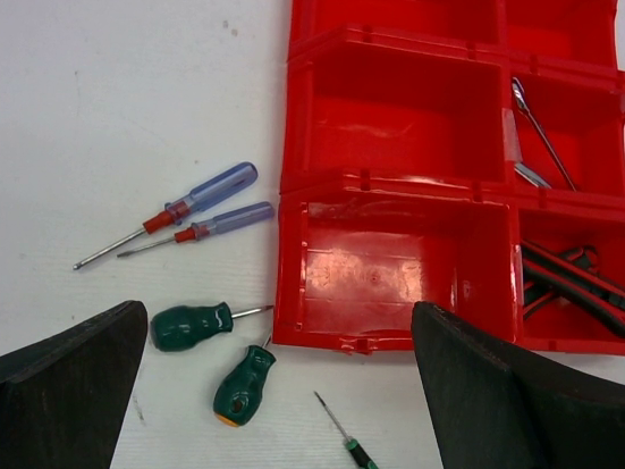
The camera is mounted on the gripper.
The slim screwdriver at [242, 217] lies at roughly 14.3 inches from the camera.
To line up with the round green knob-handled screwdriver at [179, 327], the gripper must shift left.
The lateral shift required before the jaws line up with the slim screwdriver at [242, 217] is 1.5 inches left.
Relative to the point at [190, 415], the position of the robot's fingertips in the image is higher.
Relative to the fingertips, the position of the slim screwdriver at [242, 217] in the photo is higher.
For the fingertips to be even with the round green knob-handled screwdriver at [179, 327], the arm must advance 3.3 inches.
